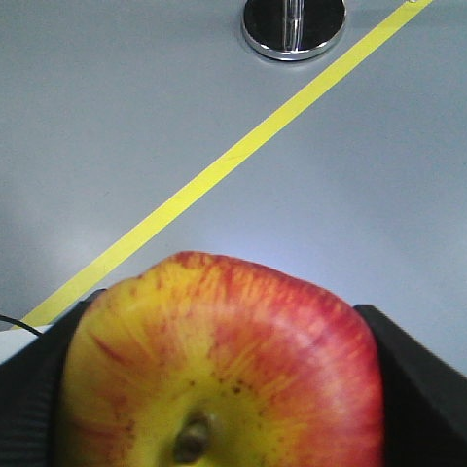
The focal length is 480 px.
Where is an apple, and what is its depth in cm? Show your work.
Position in the image: (208, 360)
Endpoints: (65, 359), (377, 359)
Size in the image = 377 - 65 = 312 px
True size: about 6.1 cm
Distance from the camera = focal length * true size / size in the image = 480 * 6.1 / 312 = 9.4 cm
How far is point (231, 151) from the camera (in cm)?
133.1
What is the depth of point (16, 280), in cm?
122.3
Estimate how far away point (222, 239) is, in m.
1.220
